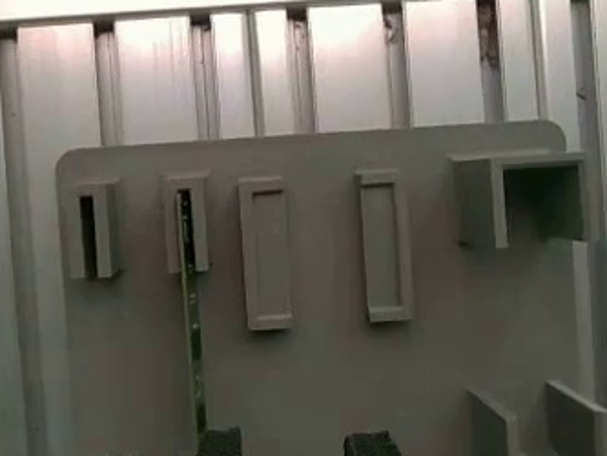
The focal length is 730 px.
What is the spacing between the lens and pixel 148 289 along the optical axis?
0.287 m

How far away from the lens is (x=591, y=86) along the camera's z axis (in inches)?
12.30

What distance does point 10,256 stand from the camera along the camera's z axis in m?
0.288

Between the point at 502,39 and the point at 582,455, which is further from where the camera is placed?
the point at 502,39

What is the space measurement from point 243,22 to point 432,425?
18.1 cm

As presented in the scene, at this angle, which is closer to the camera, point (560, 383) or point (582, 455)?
point (582, 455)

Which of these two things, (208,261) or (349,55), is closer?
(208,261)

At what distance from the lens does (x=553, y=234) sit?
0.293 metres

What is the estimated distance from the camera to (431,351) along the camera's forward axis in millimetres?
300

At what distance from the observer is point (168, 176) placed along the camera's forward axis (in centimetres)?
28.2

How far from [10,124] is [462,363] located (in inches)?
8.24

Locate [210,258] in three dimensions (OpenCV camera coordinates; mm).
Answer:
(-37, 12, 287)

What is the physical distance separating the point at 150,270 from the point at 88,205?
3.8cm

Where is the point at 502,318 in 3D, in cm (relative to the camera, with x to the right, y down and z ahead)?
(8.0, 3.6, 30.2)

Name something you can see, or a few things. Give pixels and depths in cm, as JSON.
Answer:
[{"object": "grey holder plate", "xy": [452, 342], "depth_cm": 30.1}]

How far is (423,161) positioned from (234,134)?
3.05 inches

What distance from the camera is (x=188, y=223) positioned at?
0.880 feet

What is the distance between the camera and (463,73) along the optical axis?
0.302 meters
